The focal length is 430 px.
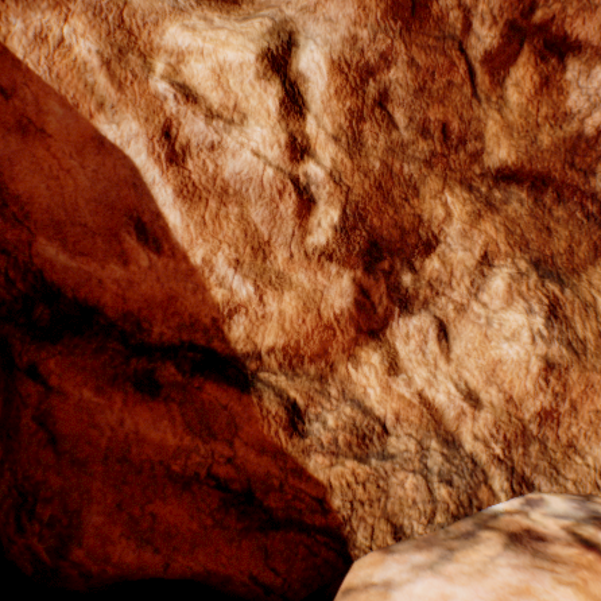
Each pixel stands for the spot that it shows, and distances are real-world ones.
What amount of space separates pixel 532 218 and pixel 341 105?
9.89ft

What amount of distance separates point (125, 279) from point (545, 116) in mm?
5639

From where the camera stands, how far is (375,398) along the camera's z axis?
206 inches

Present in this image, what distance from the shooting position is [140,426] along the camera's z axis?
428cm

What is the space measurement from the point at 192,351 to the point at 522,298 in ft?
13.5

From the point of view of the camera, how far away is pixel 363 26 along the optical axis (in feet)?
15.1

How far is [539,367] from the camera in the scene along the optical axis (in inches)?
214

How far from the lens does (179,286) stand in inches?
182

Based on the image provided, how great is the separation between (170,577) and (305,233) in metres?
3.73

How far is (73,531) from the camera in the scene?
416 cm

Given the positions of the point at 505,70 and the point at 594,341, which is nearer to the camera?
the point at 505,70

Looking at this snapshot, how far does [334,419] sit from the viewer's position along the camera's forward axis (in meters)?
5.04

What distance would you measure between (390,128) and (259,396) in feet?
11.2

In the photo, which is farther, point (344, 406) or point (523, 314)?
point (523, 314)

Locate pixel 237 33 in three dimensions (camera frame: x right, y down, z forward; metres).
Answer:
(-0.71, -3.03, 4.55)

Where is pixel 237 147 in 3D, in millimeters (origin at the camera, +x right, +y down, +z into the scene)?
(-680, -1678, 4521)

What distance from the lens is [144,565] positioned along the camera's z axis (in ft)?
14.3

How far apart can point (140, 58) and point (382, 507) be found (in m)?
5.56

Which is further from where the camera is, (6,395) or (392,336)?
(392,336)

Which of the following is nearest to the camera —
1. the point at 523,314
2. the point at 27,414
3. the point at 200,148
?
the point at 27,414

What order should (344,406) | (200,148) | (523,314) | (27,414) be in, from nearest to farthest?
(27,414), (200,148), (344,406), (523,314)

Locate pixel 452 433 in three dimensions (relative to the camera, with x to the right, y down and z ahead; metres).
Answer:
(1.83, 1.56, 5.43)

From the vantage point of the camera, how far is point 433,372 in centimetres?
539
